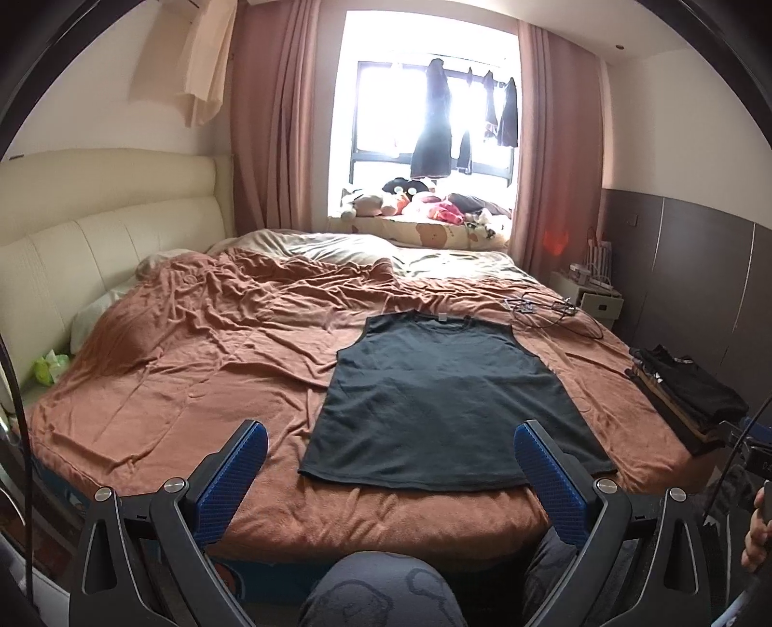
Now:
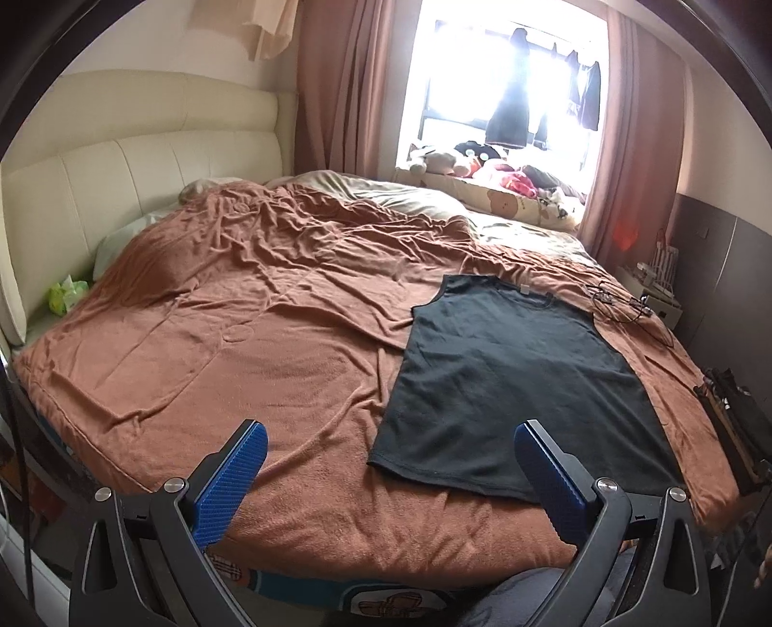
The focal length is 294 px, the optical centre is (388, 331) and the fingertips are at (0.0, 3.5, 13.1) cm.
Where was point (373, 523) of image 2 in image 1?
[304, 512]
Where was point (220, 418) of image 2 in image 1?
[193, 454]
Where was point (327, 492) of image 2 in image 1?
[271, 494]
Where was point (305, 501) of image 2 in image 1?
[256, 502]
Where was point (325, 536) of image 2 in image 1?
[272, 524]
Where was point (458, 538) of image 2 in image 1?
[369, 520]
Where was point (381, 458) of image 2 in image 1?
[308, 467]
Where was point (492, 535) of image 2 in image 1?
[398, 517]
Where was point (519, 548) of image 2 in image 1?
[423, 525]
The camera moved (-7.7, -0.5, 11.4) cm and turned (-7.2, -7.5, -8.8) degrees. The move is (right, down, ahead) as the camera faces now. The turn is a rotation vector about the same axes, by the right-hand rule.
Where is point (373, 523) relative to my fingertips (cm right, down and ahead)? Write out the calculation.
In image 1: (304, 512)
Lens distortion: too large to triangulate
Estimated depth ≈ 22.3 cm
Right of the camera ≈ -1.4 cm
Down from the camera ≈ 17.2 cm
From the fingertips = (right, down, depth) - fingertips = (-1.4, 17.2, 22.3) - (0.0, 3.5, 13.1) = (-1.4, 13.7, 9.2) cm
Between the fingers? no
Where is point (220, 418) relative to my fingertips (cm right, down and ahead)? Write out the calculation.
In image 1: (193, 454)
Lens distortion: too large to triangulate
Estimated depth ≈ 28.8 cm
Right of the camera ≈ -19.4 cm
Down from the camera ≈ 10.1 cm
From the fingertips = (right, down, depth) - fingertips = (-19.4, 10.1, 28.8) - (0.0, 3.5, 13.1) = (-19.4, 6.6, 15.7) cm
Between the fingers? no
